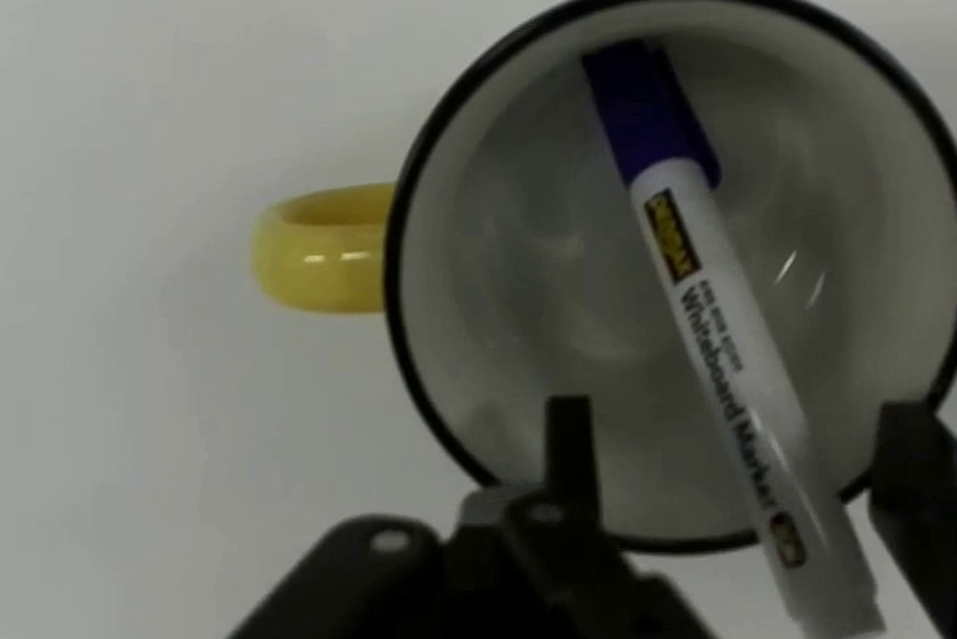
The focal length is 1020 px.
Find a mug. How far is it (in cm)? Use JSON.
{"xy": [485, 248], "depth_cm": 22.6}
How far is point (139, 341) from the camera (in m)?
0.260
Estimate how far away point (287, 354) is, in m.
0.260
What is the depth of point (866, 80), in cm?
15.7
